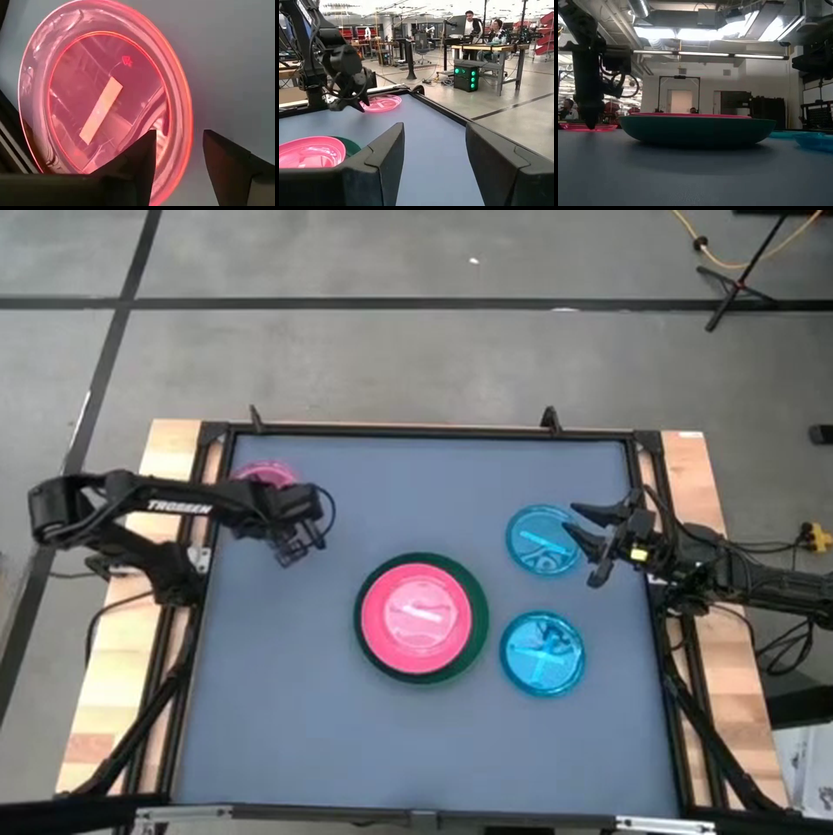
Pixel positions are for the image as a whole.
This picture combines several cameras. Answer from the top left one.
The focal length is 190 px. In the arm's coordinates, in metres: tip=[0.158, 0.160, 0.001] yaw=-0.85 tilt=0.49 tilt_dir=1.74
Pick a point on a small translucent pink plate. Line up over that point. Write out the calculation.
Small translucent pink plate: at (72, 80)
Going straight down, the gripper lands at: (183, 134)
Offset right in the image ≈ -0.095 m
Offset up in the image ≈ 0.034 m
Image right, in the arm's axes = (cos(yaw), sin(yaw)) = (cos(-0.85), sin(-0.85)) = (0.660, -0.751)
Image up, in the arm's axes = (-sin(yaw), cos(yaw)) = (0.751, 0.660)
Move = offset right * image right + offset up * image up = -0.095 * (0.660, -0.751) + 0.034 * (0.751, 0.660) = (-0.037, 0.094) m
New position = tip + move = (0.158, 0.160) + (-0.037, 0.094) = (0.121, 0.254) m
Length of the move = sqrt((-0.037)^2 + 0.094^2) = 0.101 m
Lined up already (within 0.02 m)? 0.101 >= 0.02, so no
